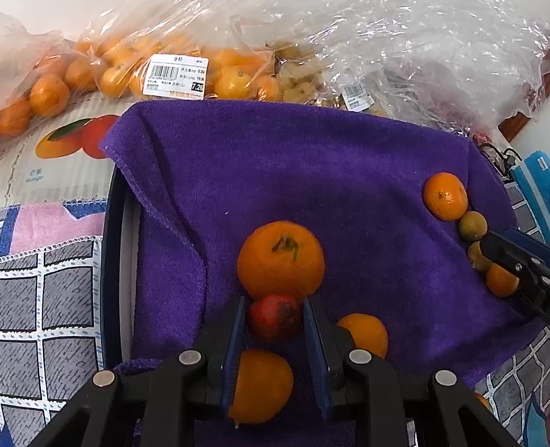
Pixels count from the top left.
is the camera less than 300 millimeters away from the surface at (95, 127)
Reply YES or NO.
YES
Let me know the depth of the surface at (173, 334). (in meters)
0.13 meters
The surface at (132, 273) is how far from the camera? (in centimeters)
13 centimeters
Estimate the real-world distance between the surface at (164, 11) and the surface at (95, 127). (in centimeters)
11 centimeters
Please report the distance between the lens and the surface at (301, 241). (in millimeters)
133 millimeters
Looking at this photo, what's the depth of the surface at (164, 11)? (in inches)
7 inches
